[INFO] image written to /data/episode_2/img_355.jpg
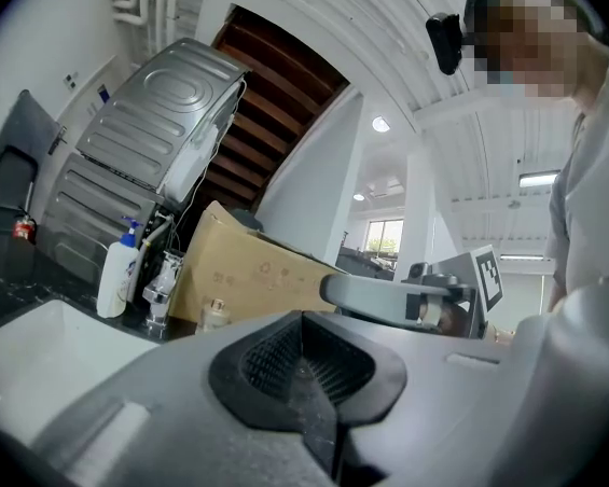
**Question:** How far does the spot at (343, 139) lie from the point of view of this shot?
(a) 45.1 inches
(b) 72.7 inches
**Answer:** a

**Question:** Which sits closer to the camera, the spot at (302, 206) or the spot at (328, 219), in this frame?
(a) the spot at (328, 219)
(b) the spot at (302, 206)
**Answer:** a

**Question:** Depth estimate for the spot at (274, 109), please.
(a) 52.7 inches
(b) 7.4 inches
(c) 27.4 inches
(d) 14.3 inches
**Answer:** a

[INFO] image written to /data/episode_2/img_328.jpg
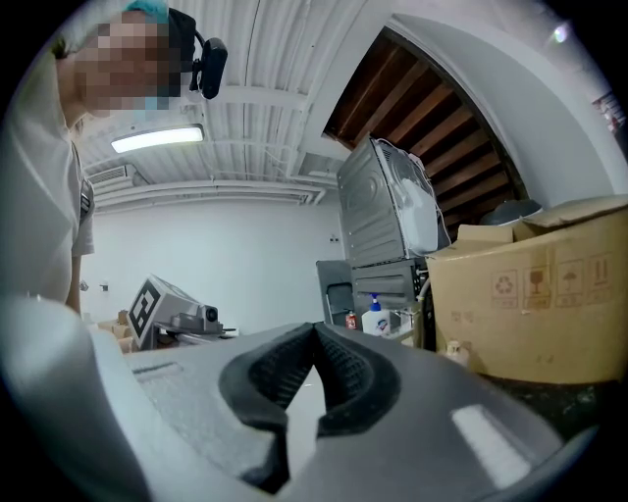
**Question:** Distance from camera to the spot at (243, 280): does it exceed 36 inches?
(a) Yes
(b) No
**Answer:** a

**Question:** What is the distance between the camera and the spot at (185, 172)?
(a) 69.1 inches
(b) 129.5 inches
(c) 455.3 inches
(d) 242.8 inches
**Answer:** a

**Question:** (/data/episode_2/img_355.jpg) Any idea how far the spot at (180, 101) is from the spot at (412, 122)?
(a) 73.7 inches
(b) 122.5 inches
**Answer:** a

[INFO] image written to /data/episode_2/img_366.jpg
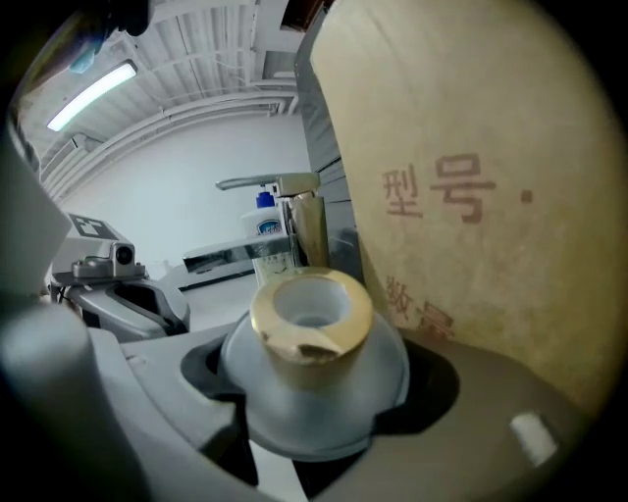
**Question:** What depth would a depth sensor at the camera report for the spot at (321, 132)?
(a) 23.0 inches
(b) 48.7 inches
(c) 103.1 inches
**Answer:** a

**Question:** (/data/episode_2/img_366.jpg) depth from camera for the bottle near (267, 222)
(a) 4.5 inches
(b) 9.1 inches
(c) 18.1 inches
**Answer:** b

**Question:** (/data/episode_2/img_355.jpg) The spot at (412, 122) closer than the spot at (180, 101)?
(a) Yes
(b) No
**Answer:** b

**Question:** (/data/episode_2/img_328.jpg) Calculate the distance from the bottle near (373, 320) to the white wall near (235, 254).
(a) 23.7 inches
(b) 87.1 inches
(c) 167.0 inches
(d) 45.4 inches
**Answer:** b

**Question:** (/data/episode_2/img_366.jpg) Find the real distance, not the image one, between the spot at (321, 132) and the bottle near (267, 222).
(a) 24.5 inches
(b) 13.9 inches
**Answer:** a

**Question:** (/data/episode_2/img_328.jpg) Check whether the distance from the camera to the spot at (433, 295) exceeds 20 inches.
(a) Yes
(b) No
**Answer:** b

